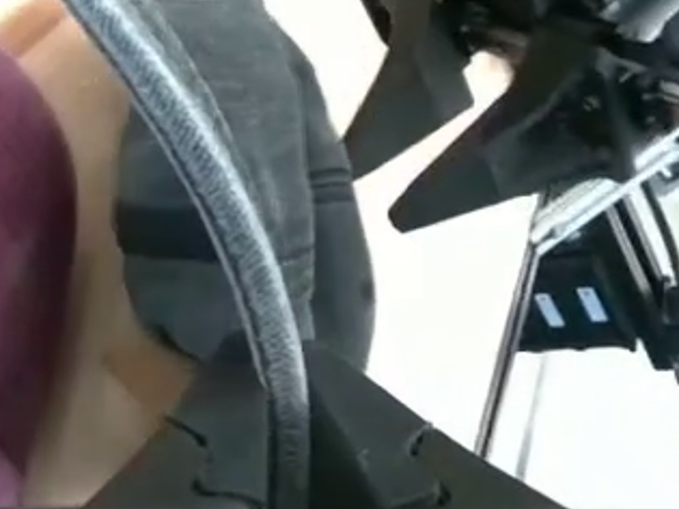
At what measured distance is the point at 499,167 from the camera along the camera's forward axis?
242mm

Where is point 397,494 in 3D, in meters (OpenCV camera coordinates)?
(0.005, 0.022, 0.064)

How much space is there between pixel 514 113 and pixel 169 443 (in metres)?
0.201

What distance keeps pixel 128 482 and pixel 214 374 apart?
0.028 metres

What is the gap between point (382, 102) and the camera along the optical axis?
0.259m

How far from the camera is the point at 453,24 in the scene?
0.899 feet

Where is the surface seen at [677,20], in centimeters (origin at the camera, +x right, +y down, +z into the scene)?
(10.9, -7.7, 24.9)

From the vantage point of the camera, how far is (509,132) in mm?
240

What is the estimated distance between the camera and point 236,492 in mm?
60

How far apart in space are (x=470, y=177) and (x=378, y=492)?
0.623ft

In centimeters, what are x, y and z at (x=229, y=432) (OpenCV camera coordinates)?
(-1.2, 1.8, 7.1)

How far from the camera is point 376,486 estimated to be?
6.7 centimetres

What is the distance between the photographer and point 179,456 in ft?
0.216

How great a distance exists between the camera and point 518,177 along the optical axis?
9.77 inches

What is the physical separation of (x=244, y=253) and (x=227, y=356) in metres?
0.017

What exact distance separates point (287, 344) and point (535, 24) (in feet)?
0.712

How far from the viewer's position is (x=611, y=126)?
25.6 cm
